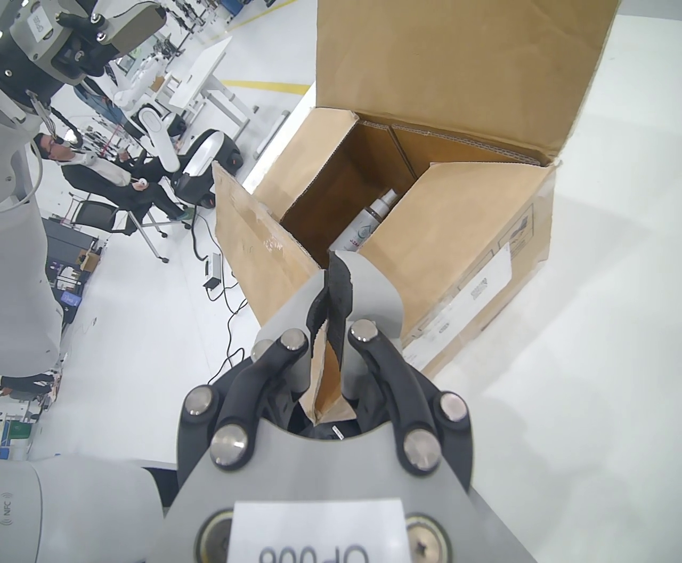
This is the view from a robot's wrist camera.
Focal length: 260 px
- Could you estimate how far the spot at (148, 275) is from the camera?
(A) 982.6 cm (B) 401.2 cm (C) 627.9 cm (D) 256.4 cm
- D
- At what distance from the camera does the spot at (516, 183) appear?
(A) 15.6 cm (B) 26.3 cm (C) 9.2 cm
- A
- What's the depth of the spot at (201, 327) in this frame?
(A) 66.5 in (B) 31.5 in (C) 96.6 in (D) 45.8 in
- A
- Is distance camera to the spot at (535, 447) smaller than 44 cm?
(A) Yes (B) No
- A
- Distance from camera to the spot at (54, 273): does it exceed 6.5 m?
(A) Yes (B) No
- B
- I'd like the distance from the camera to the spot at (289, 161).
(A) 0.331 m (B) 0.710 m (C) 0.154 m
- A
